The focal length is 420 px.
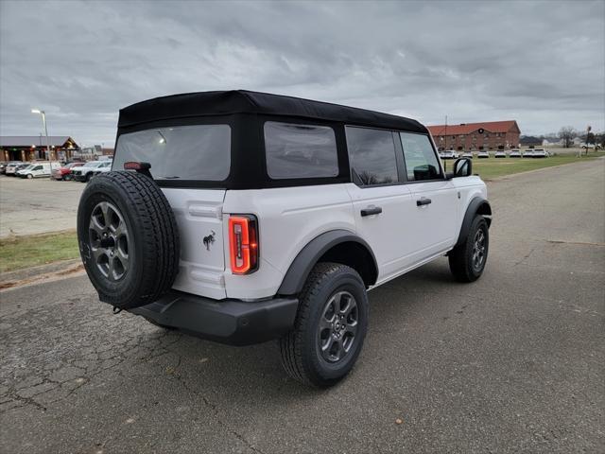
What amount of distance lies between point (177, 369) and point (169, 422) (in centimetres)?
67

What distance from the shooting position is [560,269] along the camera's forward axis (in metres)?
5.82

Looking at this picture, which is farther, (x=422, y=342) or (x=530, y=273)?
(x=530, y=273)

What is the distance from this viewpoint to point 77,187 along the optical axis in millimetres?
25109

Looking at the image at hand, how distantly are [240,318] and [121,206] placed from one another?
95 centimetres

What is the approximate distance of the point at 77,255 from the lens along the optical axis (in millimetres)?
6828

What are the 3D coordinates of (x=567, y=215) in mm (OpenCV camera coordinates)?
(6638, -296, 10516)

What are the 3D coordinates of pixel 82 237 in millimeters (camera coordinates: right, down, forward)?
(-1480, 73, 2828)

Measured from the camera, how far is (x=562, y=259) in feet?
20.7

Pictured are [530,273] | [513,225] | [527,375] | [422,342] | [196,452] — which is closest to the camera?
[196,452]

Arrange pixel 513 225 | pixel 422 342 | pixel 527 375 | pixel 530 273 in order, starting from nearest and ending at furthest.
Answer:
pixel 527 375 < pixel 422 342 < pixel 530 273 < pixel 513 225

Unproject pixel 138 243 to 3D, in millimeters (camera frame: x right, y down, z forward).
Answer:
(-934, 94, 2393)

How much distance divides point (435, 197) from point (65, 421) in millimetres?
3642

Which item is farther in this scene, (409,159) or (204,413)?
(409,159)

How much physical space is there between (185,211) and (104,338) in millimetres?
1933

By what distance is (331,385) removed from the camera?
2.93 meters

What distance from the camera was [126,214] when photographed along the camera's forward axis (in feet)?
7.93

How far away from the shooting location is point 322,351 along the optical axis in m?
2.87

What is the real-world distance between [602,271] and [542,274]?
852 millimetres

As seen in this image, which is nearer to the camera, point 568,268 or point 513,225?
point 568,268

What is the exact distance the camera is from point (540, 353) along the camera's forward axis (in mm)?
3396

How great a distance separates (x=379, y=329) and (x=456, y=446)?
1.60 meters

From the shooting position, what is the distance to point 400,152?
4.02m
